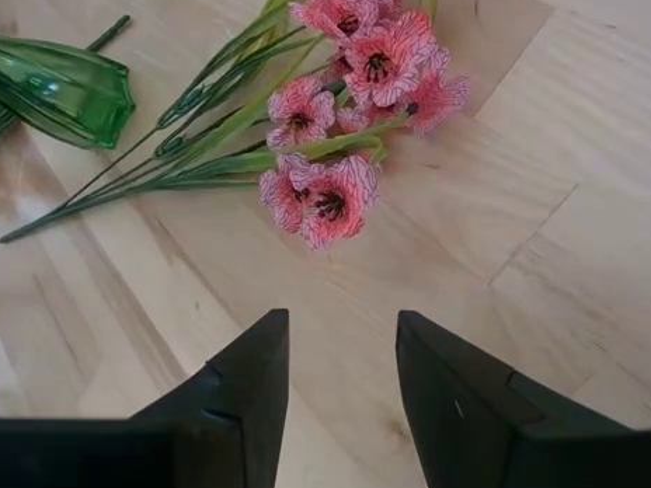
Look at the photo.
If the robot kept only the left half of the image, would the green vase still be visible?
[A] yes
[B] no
[A] yes
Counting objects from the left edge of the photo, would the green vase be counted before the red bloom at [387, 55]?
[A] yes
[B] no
[A] yes
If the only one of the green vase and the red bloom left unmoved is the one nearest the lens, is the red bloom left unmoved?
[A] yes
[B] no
[A] yes
